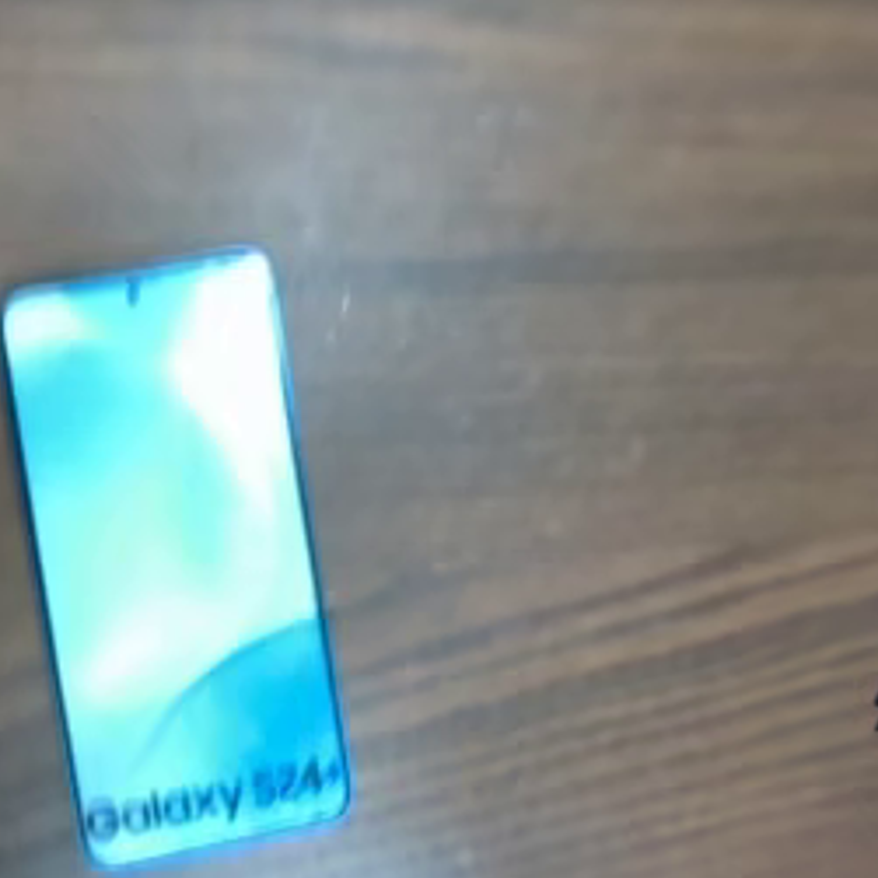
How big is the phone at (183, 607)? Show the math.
Physical span ≈ 15.5 cm
Opposite edges: (131, 272), (221, 842)
Span in the image = √((221 − 131)² + (842 − 272)²) = 577 px
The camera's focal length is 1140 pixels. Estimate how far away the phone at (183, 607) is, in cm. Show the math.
Depth = focal length × physical span / span in the image = 1140 × 15.5 / 577 = 30.6 cm
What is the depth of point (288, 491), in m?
0.310
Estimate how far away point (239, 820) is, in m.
0.306
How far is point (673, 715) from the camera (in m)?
0.334
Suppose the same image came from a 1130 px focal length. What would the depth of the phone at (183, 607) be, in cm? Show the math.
Depth = focal length × physical span / span in the image = 1130 × 15.5 / 577 = 30.4 cm
